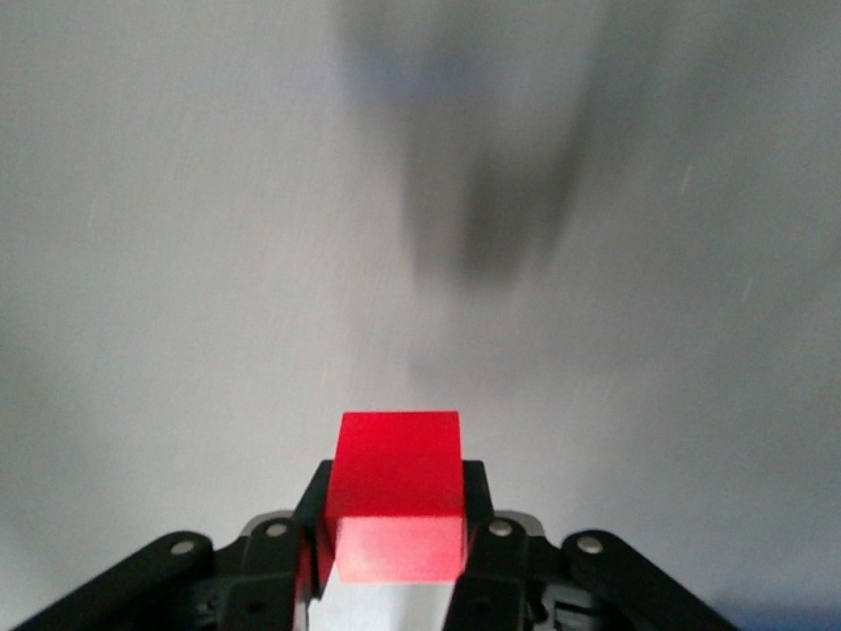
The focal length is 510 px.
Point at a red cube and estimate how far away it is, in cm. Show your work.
Position in the image: (396, 493)
Edge pixels: (395, 413), (395, 581)
Size in the image = 581 - 413 = 168 px
Physical size ≈ 4.5 cm
Depth = focal length * physical size / size in the image = 510 * 4.5 / 168 = 13.7 cm
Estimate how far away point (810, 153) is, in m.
0.158
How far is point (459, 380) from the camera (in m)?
0.227
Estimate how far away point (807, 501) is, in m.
0.273
